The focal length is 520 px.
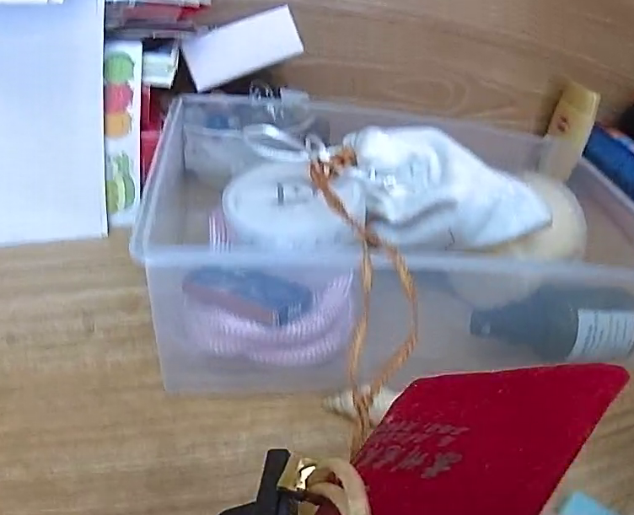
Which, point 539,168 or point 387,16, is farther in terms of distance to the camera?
point 387,16

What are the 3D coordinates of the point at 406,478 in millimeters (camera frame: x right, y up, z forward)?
(16, -40, 87)

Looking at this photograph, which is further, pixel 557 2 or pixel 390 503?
pixel 557 2

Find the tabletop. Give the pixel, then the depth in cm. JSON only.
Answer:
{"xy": [6, 431], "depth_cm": 17.0}

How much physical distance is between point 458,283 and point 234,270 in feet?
0.259

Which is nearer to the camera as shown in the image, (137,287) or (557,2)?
(137,287)

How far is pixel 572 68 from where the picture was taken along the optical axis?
17.84 inches

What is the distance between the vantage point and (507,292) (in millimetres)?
189

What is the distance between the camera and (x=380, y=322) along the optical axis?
190mm

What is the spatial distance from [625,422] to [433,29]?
334 millimetres

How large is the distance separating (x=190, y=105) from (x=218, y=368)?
0.161m

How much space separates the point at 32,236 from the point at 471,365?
0.248 m

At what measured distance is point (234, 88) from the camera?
0.322 metres

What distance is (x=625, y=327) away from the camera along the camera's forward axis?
0.714 feet

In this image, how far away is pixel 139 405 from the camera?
19.4 centimetres

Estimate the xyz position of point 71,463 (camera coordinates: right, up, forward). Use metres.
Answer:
(-0.092, -0.073, 0.165)

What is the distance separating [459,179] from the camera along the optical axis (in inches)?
8.90

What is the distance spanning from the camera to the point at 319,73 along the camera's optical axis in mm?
399
